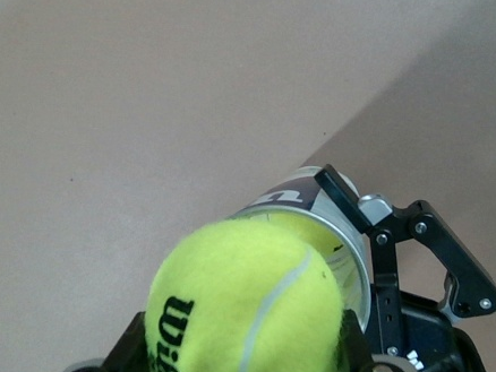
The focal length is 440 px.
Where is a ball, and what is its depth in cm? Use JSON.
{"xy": [245, 326], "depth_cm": 11.8}
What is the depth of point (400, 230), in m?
0.220
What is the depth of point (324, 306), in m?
0.129
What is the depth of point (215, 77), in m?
0.374
